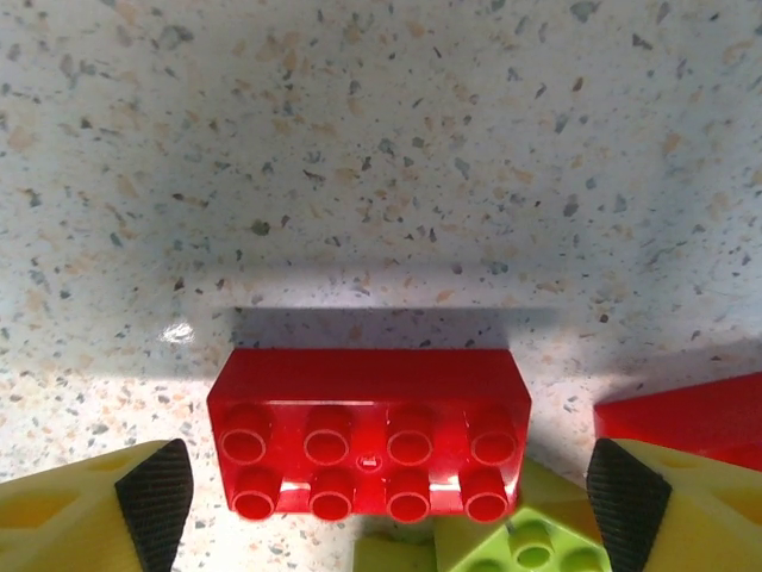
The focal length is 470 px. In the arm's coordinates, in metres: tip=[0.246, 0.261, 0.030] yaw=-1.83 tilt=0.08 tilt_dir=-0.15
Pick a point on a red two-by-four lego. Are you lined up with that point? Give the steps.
Red two-by-four lego: pixel (369, 435)
Going straight down, the gripper lands at: (389, 463)
Offset right in the image ≈ -0.004 m
Offset up in the image ≈ 0.005 m
Image right, in the arm's axes = (cos(yaw), sin(yaw)) = (cos(-1.83), sin(-1.83)) = (-0.256, -0.967)
Image up, in the arm's axes = (-sin(yaw), cos(yaw)) = (0.967, -0.256)
Move = offset right × image right + offset up × image up = -0.004 × (-0.256, -0.967) + 0.005 × (0.967, -0.256) = (0.006, 0.003) m
New position = tip + move = (0.246, 0.261) + (0.006, 0.003) = (0.252, 0.264) m
Length of the move = √(0.006² + 0.003²) = 0.007 m
Lined up (within 0.02 m)? 0.007 < 0.02, so yes
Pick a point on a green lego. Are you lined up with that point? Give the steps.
Green lego: pixel (524, 542)
Going straight down, the gripper lands at: (389, 463)
Offset right in the image ≈ 0.029 m
Offset up in the image ≈ -0.023 m
Image right, in the arm's axes = (cos(yaw), sin(yaw)) = (cos(-1.83), sin(-1.83)) = (-0.256, -0.967)
Image up, in the arm's axes = (-sin(yaw), cos(yaw)) = (0.967, -0.256)
Move = offset right × image right + offset up × image up = 0.029 × (-0.256, -0.967) + (-0.023) × (0.967, -0.256) = (-0.030, -0.022) m
New position = tip + move = (0.246, 0.261) + (-0.030, -0.022) = (0.216, 0.239) m
Length of the move = √((-0.030)² + (-0.022)²) = 0.037 m
Lined up (within 0.02 m)? 0.037 ≥ 0.02, so no
